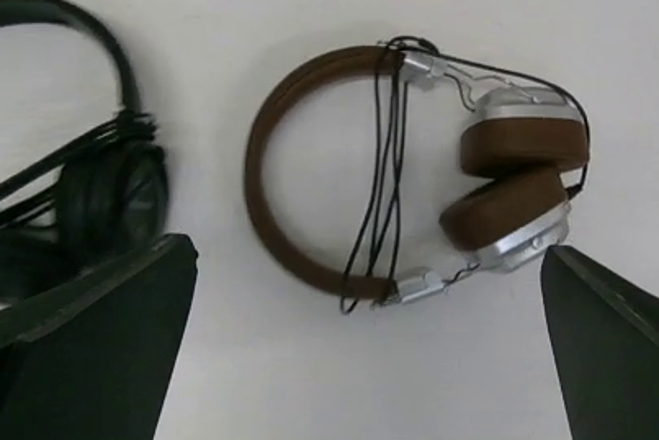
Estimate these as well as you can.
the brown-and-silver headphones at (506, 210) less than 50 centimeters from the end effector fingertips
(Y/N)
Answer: Y
